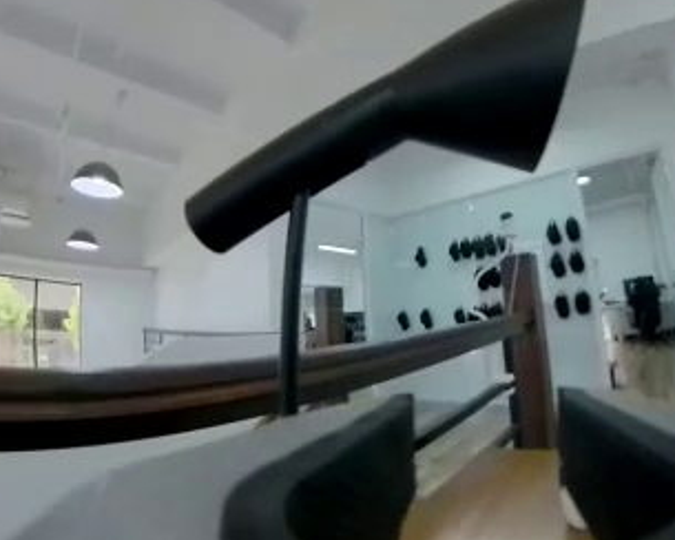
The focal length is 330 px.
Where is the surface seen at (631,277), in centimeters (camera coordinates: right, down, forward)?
(382.7, 21.5, 329.1)

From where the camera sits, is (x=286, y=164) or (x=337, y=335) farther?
(x=337, y=335)

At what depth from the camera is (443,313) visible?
4097 millimetres

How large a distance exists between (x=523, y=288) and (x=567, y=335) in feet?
7.71

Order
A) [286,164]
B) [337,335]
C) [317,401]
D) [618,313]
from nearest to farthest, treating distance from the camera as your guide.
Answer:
[286,164]
[317,401]
[337,335]
[618,313]

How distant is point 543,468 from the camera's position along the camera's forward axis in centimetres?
56.3

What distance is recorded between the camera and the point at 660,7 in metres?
0.77

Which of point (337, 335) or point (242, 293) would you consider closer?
point (337, 335)

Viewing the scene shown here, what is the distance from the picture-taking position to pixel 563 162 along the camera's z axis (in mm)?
2958

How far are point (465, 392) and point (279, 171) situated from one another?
4.20m

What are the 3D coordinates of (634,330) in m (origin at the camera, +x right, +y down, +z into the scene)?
(3.893, 0.994, 3.331)

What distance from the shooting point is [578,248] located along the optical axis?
9.614 ft

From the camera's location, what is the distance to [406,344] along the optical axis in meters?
0.77

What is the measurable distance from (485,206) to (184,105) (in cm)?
416.1

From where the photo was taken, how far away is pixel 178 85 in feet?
13.41

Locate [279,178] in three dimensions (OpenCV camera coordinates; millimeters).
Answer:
(-40, -59, 227)

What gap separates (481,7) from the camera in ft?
5.24

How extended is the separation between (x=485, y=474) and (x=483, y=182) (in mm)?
3686

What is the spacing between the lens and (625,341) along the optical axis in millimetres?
3425

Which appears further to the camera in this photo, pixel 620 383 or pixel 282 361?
pixel 620 383

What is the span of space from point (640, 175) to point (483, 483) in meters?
4.44

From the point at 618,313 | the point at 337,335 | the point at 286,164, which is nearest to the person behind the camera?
the point at 286,164

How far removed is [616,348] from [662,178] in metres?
2.50
